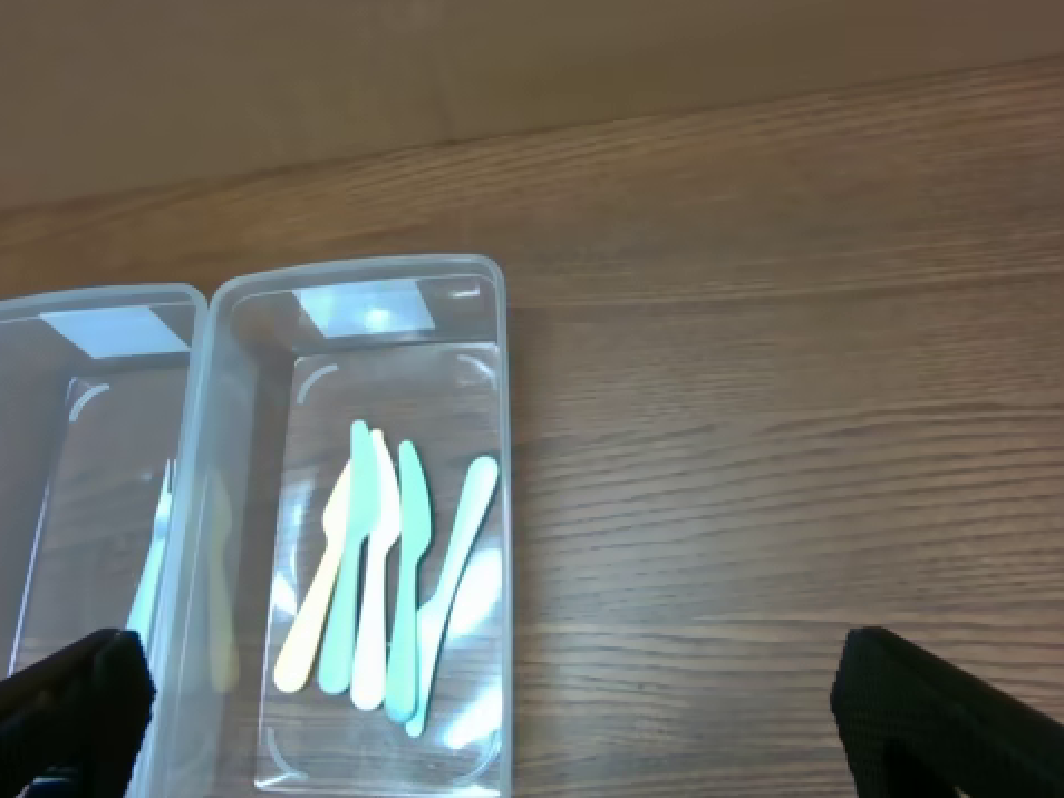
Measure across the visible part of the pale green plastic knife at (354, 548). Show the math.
True size: about 16.3 cm
Endpoints: (333, 694), (370, 440)
Apparent size = sqrt((370 - 333)^2 + (694 - 440)^2) = 257 px
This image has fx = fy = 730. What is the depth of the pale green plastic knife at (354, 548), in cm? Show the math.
Depth = focal length * true size / apparent size = 730 * 16.3 / 257 = 46.3 cm
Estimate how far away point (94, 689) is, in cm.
8.3
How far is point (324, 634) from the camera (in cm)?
46.3
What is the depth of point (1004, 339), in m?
0.453
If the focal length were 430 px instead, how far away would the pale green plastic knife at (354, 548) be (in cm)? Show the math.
Depth = focal length * true size / apparent size = 430 * 16.3 / 257 = 27.3 cm
